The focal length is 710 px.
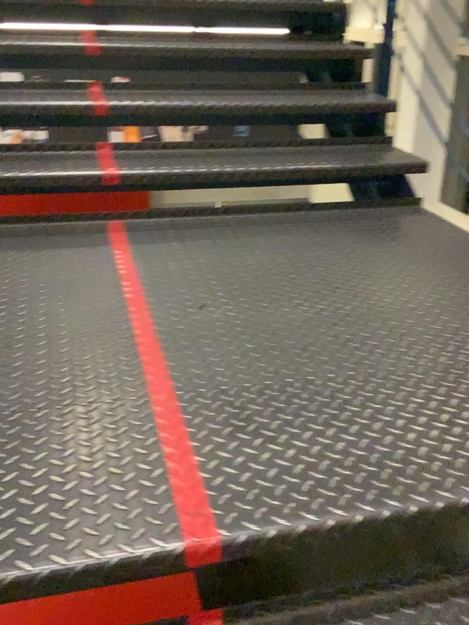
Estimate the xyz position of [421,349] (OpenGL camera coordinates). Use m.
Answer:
(0.40, -0.08, -1.52)

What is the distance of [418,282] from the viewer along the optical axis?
6.15 ft

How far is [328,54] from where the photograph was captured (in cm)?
306

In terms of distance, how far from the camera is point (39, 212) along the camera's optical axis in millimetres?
2310

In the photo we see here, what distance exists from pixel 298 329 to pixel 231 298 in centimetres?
23

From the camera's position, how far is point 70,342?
1523mm

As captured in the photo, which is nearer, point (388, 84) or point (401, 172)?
point (401, 172)

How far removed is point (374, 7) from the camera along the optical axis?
9.65 feet

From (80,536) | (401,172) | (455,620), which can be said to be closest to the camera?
(80,536)

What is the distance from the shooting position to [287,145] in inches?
104

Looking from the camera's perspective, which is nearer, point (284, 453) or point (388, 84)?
point (284, 453)

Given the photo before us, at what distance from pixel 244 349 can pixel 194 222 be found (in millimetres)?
926

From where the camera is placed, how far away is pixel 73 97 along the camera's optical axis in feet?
8.80

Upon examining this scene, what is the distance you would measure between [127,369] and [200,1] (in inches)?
86.8

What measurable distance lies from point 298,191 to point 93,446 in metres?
1.55

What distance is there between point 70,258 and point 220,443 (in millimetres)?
993

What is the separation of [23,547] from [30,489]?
117mm

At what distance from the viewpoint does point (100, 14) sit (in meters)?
3.00

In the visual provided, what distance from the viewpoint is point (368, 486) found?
43.2 inches

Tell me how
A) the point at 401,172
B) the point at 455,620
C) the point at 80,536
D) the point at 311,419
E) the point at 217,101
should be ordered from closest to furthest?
the point at 80,536 → the point at 455,620 → the point at 311,419 → the point at 401,172 → the point at 217,101

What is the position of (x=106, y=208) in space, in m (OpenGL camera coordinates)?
(-0.42, 0.34, -2.34)

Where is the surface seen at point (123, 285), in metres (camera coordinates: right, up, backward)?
(-0.28, 0.07, -1.82)

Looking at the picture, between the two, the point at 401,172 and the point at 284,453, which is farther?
the point at 401,172
